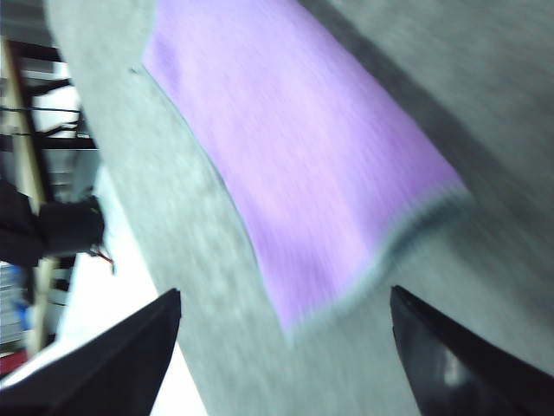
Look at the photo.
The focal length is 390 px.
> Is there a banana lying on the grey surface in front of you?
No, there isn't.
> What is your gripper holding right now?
My gripper isn't holding anything; its fingers are open and empty.
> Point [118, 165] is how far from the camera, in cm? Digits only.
39.9
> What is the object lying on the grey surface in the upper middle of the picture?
It is a purple piece of cloth, like a small towel, with a pale greyish edge.
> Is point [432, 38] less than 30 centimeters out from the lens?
Yes.
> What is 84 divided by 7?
84 divided by 7 is 12.
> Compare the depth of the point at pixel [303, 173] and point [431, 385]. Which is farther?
point at pixel [303, 173]
